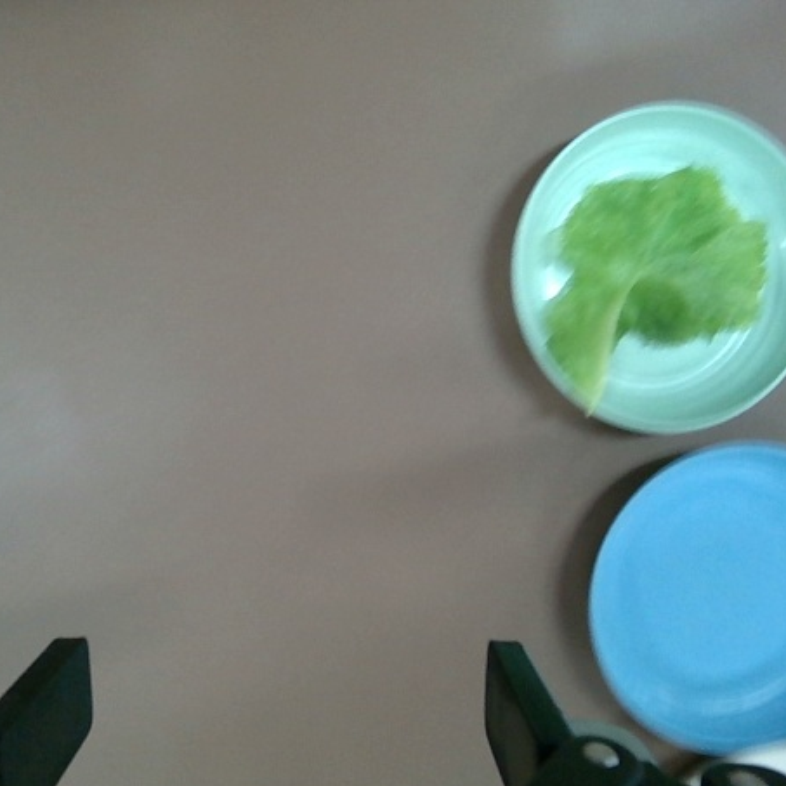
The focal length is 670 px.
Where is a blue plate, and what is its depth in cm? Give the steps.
Position in the image: (734, 585)
Endpoints: (734, 445), (734, 750)
Size in pixels = 750 − 445 = 305 px
Physical size ≈ 19.7 cm
Depth = focal length × physical size ÷ size in pixels = 670 × 19.7 ÷ 305 = 43.3 cm
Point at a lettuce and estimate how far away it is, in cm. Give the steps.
Position in the image: (665, 261)
Endpoints: (545, 323), (743, 217)
Size in pixels = √((743 − 545)² + (323 − 217)²) = 225 px
Physical size ≈ 14.4 cm
Depth = focal length × physical size ÷ size in pixels = 670 × 14.4 ÷ 225 = 42.9 cm
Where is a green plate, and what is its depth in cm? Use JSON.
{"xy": [696, 386], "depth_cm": 43.4}
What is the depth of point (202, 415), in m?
0.423
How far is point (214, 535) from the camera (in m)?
0.427
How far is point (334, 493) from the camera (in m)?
0.431
